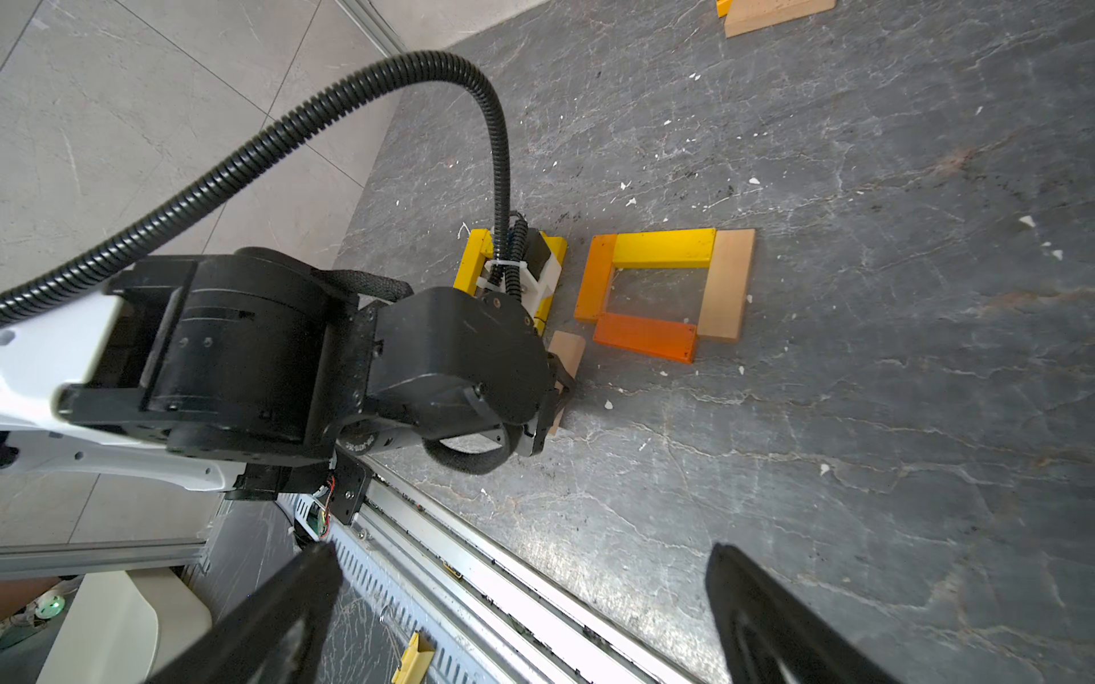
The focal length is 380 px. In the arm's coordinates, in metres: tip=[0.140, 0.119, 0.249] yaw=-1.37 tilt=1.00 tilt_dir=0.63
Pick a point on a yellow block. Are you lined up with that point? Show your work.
Yellow block: pixel (670, 248)
Going straight down, the gripper lands at: (704, 536)
Offset right in the image ≈ 0.010 m (measured parallel to the ground, though from here the point appears left of the landing spot)
Offset up in the image ≈ 0.224 m
Image right, in the arm's axes = (cos(yaw), sin(yaw)) = (cos(-1.37), sin(-1.37)) = (0.199, -0.980)
Image up, in the arm's axes = (-sin(yaw), cos(yaw)) = (0.980, 0.199)
Move = offset right × image right + offset up × image up = 0.010 × (0.199, -0.980) + 0.224 × (0.980, 0.199) = (0.222, 0.035) m
Goal = tip + move = (0.140, 0.119) + (0.222, 0.035) = (0.362, 0.154) m
Distance to move = √(0.222² + 0.035²) = 0.225 m
Lined up (within 0.02 m)? 0.225 ≥ 0.02, so no
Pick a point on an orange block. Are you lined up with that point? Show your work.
Orange block: pixel (656, 338)
Going straight down, the gripper lands at: (704, 536)
Offset right in the image ≈ -0.014 m
Offset up in the image ≈ 0.146 m
Image right, in the arm's axes = (cos(yaw), sin(yaw)) = (cos(-1.37), sin(-1.37)) = (0.199, -0.980)
Image up, in the arm's axes = (-sin(yaw), cos(yaw)) = (0.980, 0.199)
Move = offset right × image right + offset up × image up = -0.014 × (0.199, -0.980) + 0.146 × (0.980, 0.199) = (0.140, 0.043) m
Goal = tip + move = (0.140, 0.119) + (0.140, 0.043) = (0.280, 0.162) m
Distance to move = √(0.140² + 0.043²) = 0.146 m
Lined up (within 0.02 m)? 0.146 ≥ 0.02, so no
